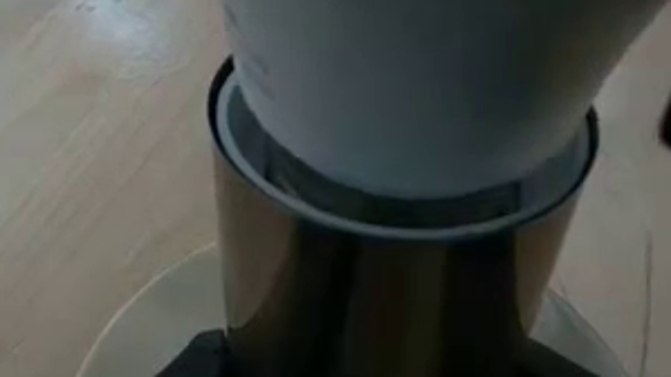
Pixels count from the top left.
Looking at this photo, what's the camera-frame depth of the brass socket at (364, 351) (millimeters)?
76 millimeters.
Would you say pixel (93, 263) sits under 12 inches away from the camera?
Yes.
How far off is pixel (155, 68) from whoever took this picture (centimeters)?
22.9 centimeters.
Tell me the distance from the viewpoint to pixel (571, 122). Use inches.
2.6 inches.
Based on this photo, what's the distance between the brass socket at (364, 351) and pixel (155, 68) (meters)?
0.173 meters.
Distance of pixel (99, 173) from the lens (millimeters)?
190 millimeters.
